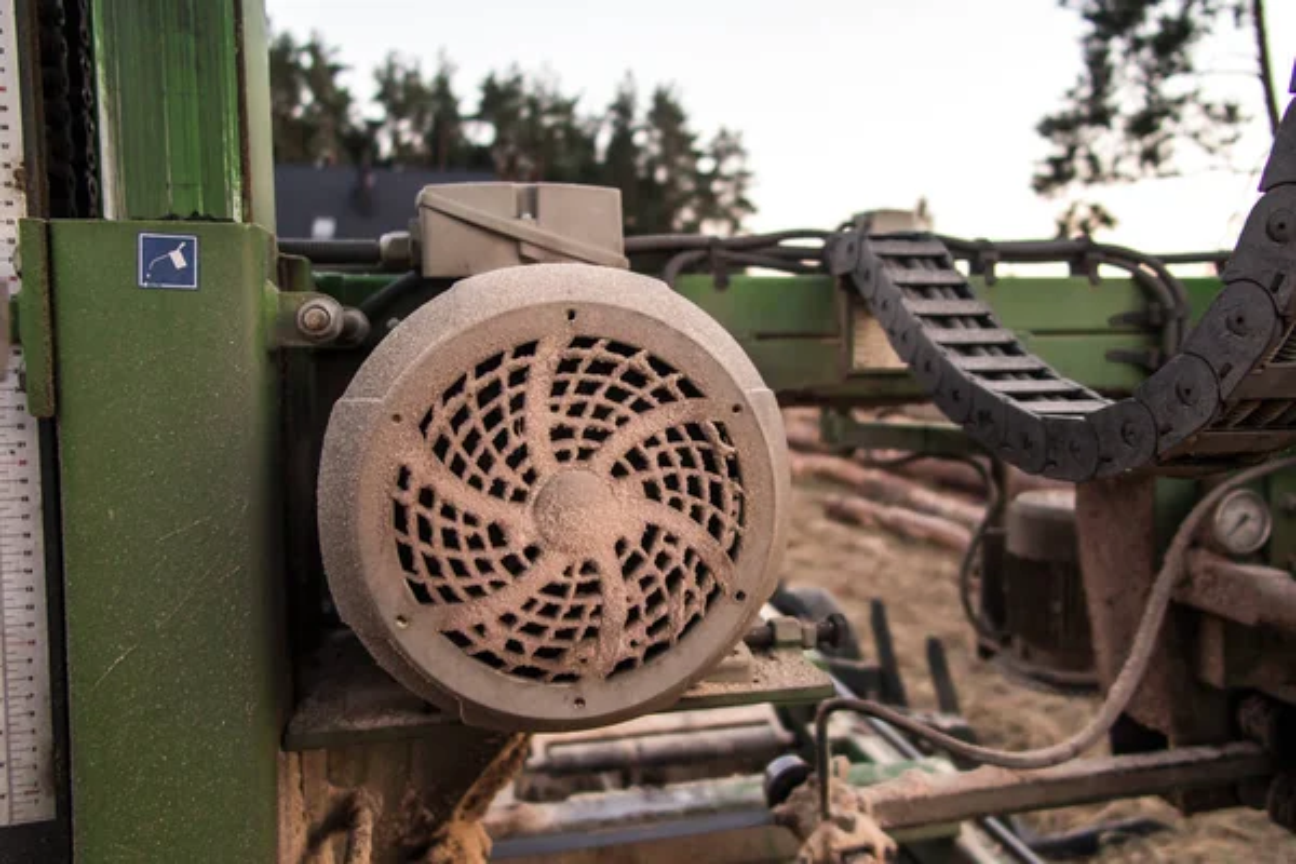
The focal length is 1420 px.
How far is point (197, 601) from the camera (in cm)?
79.1
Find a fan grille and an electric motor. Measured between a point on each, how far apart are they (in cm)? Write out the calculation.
Fan grille: pixel (569, 508), depth ≈ 75.8 cm
Electric motor: pixel (551, 497), depth ≈ 75.8 cm
Difference in the image plane ≈ 1.1 cm
Depth difference = 75.8 − 75.8 = 0.0 cm
Straight-line distance = √(difference in the image plane² + depth difference²) = √(1.1² + 0.0²) = 1.1 cm
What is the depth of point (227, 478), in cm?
79.4
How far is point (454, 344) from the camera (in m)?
0.757
